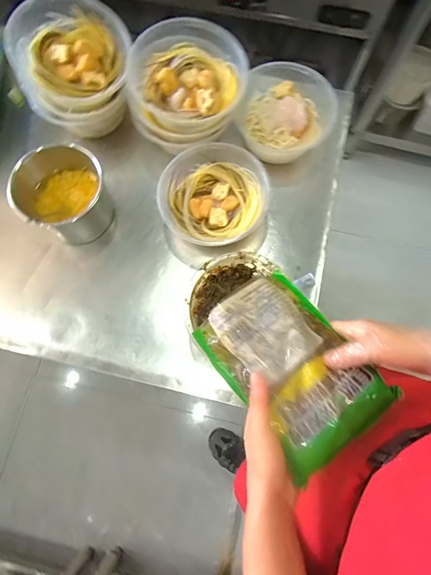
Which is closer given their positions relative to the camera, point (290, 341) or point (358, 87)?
point (290, 341)

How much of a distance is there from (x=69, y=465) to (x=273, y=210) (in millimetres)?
1150

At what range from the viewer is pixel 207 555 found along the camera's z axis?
3.788ft

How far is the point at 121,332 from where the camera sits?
55.1 centimetres

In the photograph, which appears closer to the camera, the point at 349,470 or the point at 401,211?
the point at 349,470

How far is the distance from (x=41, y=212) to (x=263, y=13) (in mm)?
1028

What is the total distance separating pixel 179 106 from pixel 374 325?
1.374 ft

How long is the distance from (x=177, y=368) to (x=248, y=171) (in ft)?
1.076

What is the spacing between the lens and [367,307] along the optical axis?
1423mm

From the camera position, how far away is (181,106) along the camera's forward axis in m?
0.541

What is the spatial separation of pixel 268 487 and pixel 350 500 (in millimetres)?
96

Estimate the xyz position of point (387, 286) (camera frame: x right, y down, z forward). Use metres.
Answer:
(0.697, -0.005, 1.448)

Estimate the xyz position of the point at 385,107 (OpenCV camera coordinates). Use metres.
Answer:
(0.616, -0.654, 1.299)

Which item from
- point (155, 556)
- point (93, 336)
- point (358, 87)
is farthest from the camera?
point (358, 87)

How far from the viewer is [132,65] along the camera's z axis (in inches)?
20.69

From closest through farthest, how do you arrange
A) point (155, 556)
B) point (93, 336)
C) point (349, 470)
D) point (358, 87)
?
point (349, 470)
point (93, 336)
point (155, 556)
point (358, 87)

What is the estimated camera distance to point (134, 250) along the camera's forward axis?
595 millimetres

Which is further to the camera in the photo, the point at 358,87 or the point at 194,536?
the point at 358,87

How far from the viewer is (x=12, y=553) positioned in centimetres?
107.4

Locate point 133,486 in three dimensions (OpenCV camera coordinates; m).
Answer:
(-0.284, 0.684, 1.232)

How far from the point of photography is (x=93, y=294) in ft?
1.875

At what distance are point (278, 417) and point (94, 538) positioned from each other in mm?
1175

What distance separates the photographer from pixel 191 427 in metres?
1.273
